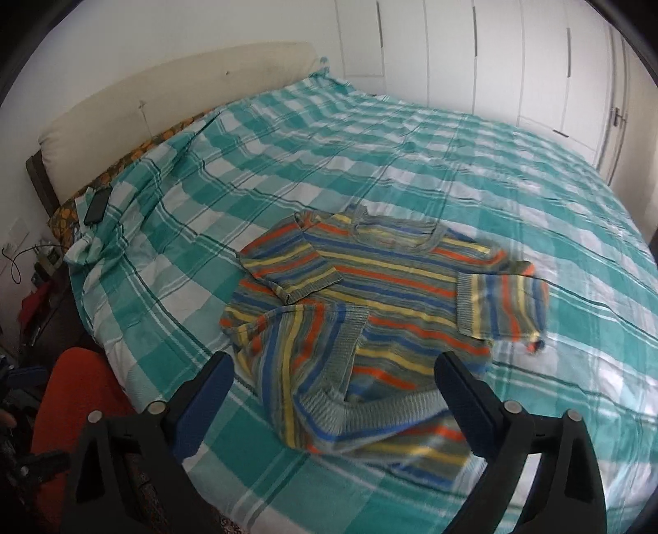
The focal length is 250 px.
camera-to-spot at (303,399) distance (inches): 8.2
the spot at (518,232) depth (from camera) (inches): 15.5
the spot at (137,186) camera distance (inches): 19.7
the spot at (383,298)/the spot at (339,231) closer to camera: spot at (383,298)
